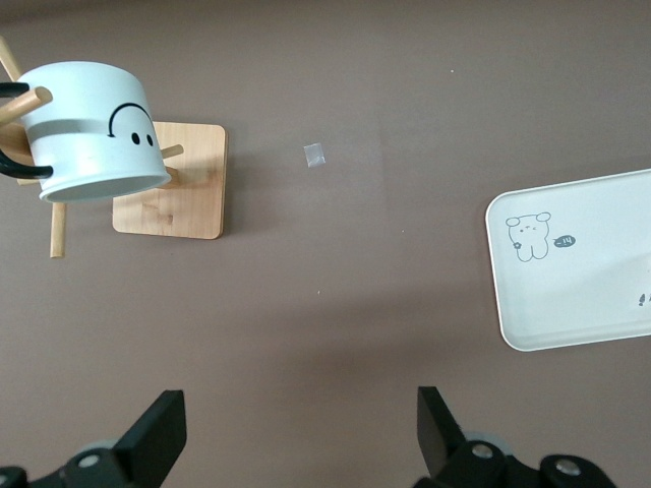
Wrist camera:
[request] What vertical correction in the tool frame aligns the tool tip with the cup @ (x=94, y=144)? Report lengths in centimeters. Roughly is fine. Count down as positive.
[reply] -12
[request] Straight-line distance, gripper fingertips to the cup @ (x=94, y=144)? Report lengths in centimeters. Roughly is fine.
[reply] 23
